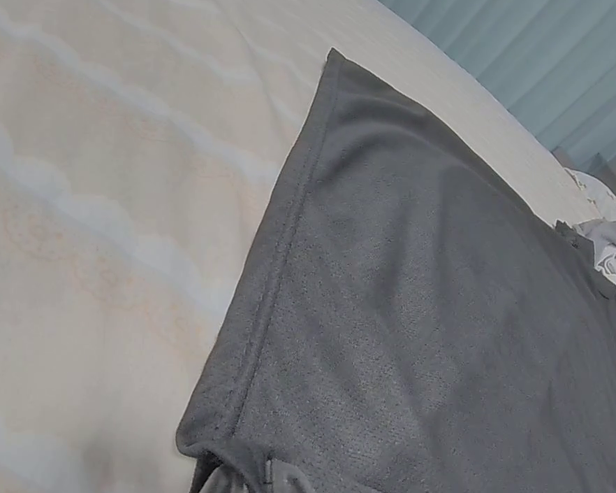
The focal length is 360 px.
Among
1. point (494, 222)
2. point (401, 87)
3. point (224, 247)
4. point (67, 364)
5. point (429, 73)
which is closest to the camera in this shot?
point (67, 364)

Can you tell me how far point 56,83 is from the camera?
0.446 feet

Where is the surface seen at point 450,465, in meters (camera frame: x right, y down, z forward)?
(0.061, 0.088, 0.131)

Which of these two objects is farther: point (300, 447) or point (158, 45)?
point (158, 45)

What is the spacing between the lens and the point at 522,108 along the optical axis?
5.124 ft

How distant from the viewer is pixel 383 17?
0.855 m

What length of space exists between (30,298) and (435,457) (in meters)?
0.155

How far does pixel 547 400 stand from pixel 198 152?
0.833 feet

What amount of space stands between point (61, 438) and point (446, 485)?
139mm

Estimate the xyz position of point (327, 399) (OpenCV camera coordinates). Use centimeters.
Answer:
(0.8, 5.3, 12.1)

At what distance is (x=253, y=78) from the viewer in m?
0.234

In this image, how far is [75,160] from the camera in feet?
0.394

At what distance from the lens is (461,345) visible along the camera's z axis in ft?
0.586

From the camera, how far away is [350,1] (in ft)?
2.378

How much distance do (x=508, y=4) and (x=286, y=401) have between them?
1814mm

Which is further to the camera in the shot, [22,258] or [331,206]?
[331,206]

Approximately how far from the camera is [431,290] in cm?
18.9

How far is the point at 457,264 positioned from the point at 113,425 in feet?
0.672

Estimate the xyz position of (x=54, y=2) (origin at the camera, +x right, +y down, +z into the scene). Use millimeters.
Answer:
(-151, -159, 172)

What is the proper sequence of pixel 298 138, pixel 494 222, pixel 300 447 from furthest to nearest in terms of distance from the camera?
pixel 494 222 → pixel 298 138 → pixel 300 447

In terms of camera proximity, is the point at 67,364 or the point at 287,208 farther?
the point at 287,208

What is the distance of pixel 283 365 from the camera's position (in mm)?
120

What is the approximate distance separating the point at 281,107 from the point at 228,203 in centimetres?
10.8
